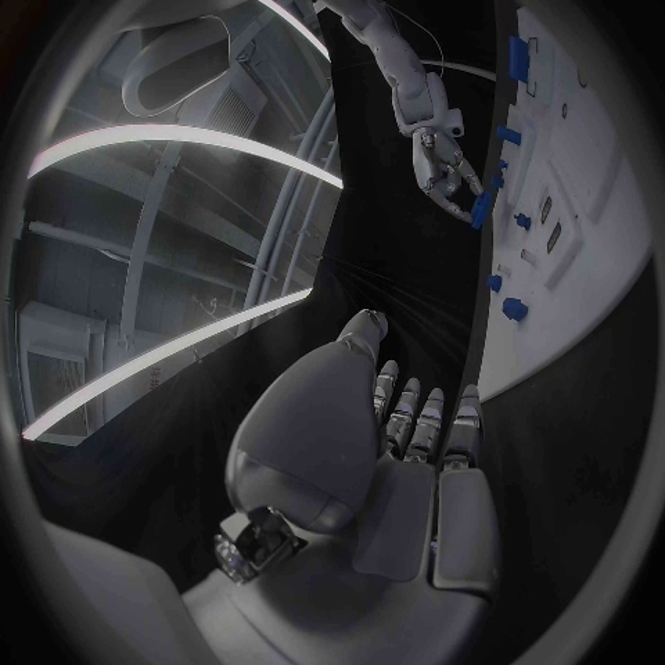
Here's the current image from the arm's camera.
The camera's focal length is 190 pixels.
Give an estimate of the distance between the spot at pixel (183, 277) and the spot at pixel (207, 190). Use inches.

35.2

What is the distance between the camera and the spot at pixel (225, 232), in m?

1.967

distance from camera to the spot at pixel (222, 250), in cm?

208.9

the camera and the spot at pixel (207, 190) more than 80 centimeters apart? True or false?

True

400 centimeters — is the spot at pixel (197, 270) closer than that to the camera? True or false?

True

